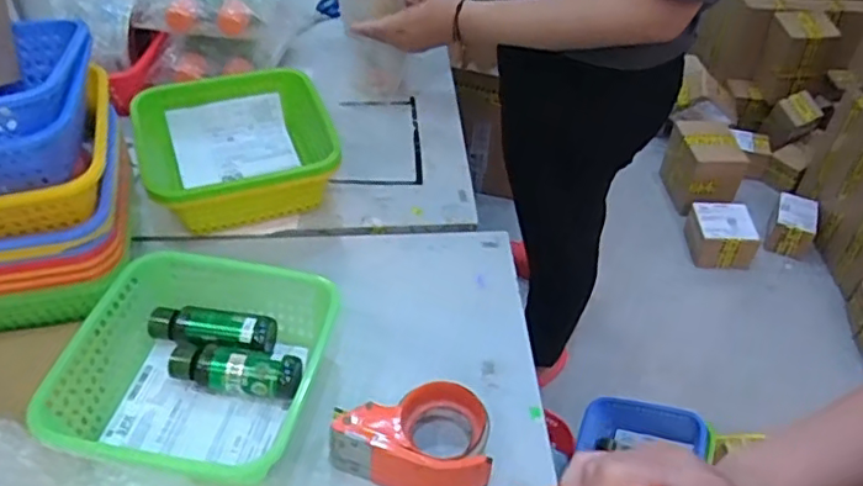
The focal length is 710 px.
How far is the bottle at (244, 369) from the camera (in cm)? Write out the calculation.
Edges: (168, 363), (301, 381)
Physical size ~ 13.4 cm
Size in pixels = sqrt((301 - 168)**2 + (381 - 363)**2) = 134 px
Depth = focal length * physical size / size in pixels = 710 * 13.4 / 134 = 71.0 cm
